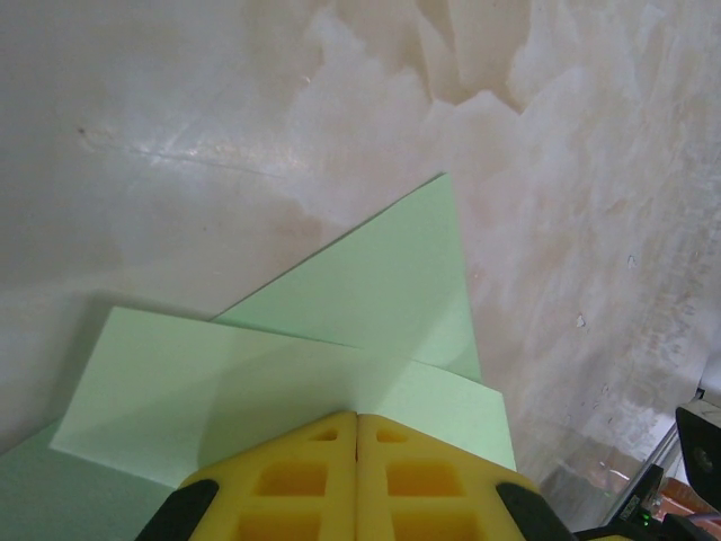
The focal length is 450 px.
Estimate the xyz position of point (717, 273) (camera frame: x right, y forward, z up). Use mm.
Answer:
(334, 403, 1)

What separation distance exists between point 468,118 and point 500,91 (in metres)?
0.013

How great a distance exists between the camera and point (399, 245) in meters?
0.089

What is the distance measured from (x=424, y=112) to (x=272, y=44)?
0.034m

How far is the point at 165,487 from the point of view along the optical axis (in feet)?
0.220

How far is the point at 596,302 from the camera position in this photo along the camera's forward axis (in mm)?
185

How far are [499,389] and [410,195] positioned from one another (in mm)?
83

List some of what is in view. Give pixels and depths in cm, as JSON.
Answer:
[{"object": "sheet", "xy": [338, 339], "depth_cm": 8.4}]

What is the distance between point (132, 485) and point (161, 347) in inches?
0.84

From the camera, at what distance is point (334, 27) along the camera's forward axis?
0.217 feet

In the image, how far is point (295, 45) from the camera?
6.3 cm

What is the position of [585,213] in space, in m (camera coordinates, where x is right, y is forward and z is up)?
(0.080, 0.151, 0.021)

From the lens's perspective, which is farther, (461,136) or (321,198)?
(461,136)

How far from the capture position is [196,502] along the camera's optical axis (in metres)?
0.059

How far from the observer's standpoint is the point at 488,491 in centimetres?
6.2

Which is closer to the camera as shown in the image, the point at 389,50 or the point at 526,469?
the point at 389,50

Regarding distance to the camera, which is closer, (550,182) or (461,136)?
(461,136)

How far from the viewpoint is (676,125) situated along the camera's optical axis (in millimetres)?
195
